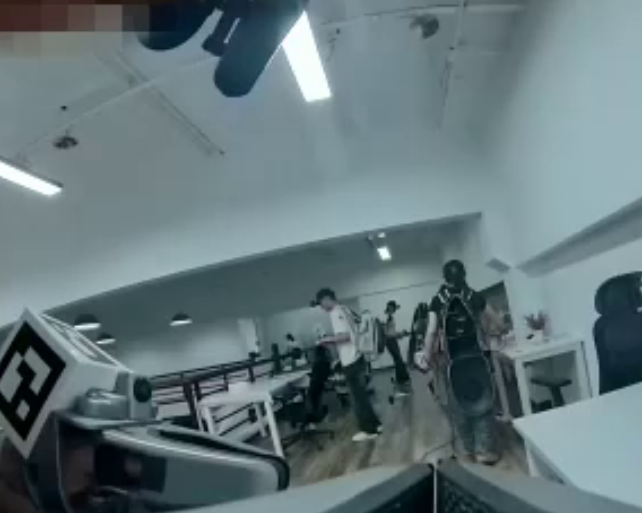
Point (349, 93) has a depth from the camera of 9.8 feet.
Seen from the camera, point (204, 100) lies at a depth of 9.9 feet.
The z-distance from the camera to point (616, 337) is 3.3 feet.
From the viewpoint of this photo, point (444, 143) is 11.0 feet away.
